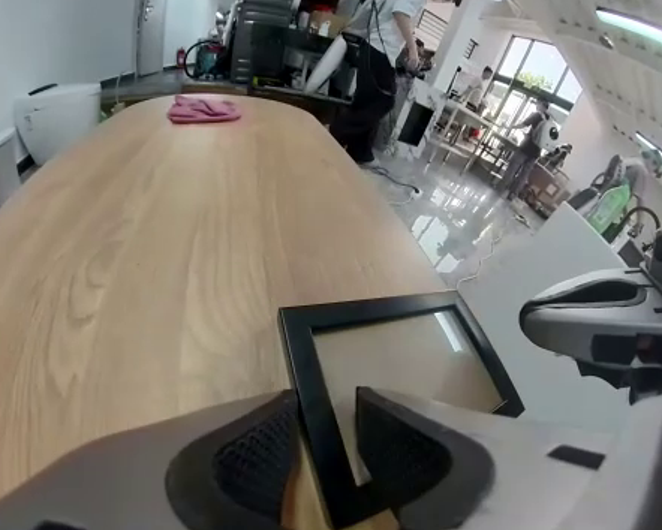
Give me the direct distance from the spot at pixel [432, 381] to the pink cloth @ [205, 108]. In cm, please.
The actual distance between the spot at pixel [432, 381] and the pink cloth @ [205, 108] is close to 54 cm.
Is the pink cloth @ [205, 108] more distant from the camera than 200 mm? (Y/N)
Y
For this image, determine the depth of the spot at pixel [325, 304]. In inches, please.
Relative to the camera, the spot at pixel [325, 304] sits at a depth of 5 in.
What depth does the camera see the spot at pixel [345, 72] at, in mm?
From where the picture was taken, the spot at pixel [345, 72] is about 2034 mm away.
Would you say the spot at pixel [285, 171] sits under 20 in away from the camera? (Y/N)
Y
